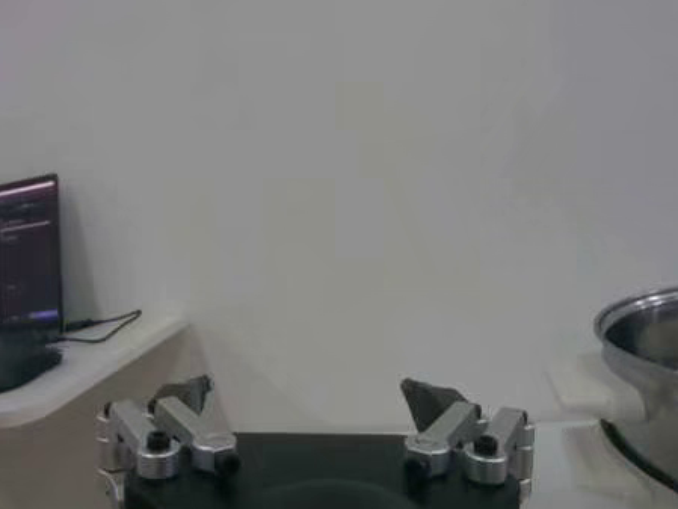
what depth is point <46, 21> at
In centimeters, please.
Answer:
approximately 77.8 cm
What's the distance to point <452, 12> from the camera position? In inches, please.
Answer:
approximately 27.0 in
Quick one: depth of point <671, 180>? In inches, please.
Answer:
approximately 25.8 in
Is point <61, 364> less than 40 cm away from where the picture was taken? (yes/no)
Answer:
no
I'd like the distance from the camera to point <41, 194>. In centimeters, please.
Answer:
approximately 76.1 cm
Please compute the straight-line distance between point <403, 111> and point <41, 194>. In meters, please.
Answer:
approximately 0.579 m
